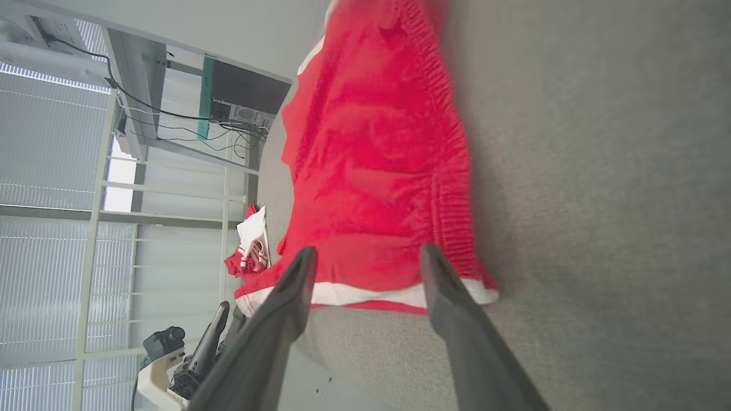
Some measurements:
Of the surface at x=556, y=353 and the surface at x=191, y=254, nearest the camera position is the surface at x=556, y=353.
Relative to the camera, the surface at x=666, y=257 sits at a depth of 0.092 m.
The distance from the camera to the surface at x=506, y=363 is 0.060 m.
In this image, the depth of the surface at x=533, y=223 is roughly 0.128 m.
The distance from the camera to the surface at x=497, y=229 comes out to 0.142 m.
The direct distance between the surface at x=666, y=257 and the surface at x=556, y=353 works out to 0.056 m.
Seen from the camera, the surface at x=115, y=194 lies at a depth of 1.500 m.
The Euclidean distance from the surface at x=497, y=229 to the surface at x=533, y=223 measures 0.018 m.
